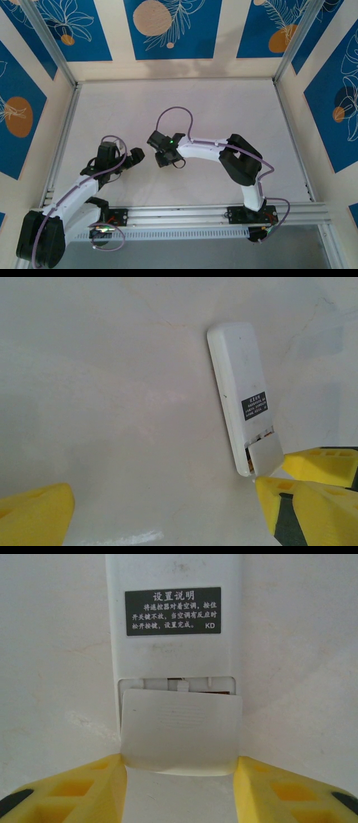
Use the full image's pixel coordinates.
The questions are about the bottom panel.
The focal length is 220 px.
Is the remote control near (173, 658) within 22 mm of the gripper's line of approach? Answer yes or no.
No.
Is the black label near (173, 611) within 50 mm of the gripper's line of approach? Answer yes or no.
No.
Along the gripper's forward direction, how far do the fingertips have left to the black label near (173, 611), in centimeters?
That'd be 2.0 cm.
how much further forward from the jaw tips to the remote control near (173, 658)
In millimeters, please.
It's 14 mm.
